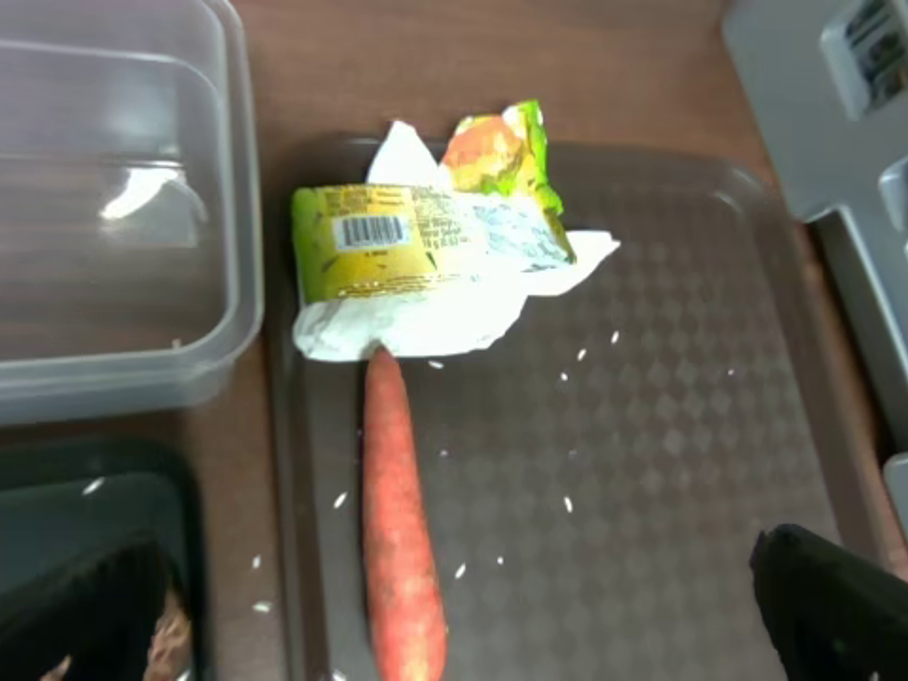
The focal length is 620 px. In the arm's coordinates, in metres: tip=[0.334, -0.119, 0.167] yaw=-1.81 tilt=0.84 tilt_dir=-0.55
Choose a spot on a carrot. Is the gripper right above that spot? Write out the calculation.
Carrot: at (403, 579)
Where the gripper would land: (326, 553)
Error right in the picture ≈ 0.027 m
Error up in the picture ≈ -0.009 m
Picture right, in the arm's axes = (cos(yaw), sin(yaw)) = (cos(-1.81), sin(-1.81)) = (-0.237, -0.972)
Picture up, in the arm's axes = (-sin(yaw), cos(yaw)) = (0.972, -0.237)
Move = error right * picture right + error up * picture up = 0.027 * (-0.237, -0.972) + (-0.009) * (0.972, -0.237) = (-0.015, -0.024) m
New position = tip + move = (0.334, -0.119) + (-0.015, -0.024) = (0.319, -0.143) m
Distance to move = sqrt((-0.015)^2 + (-0.024)^2) = 0.028 m
Lined up (within 0.02 m)? 0.028 >= 0.02, so no
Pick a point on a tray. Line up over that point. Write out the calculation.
Tray: at (617, 460)
Where the gripper would land: (326, 553)
Error right in the picture ≈ 0.138 m
Error up in the picture ≈ 0.044 m
Picture right, in the arm's axes = (cos(yaw), sin(yaw)) = (cos(-1.81), sin(-1.81)) = (-0.237, -0.972)
Picture up, in the arm's axes = (-sin(yaw), cos(yaw)) = (0.972, -0.237)
Move = error right * picture right + error up * picture up = 0.138 * (-0.237, -0.972) + 0.044 * (0.972, -0.237) = (0.010, -0.145) m
New position = tip + move = (0.334, -0.119) + (0.010, -0.145) = (0.344, -0.264) m
Distance to move = sqrt(0.010^2 + (-0.145)^2) = 0.145 m
Lined up to begin with (within 0.02 m)? 0.145 >= 0.02, so no
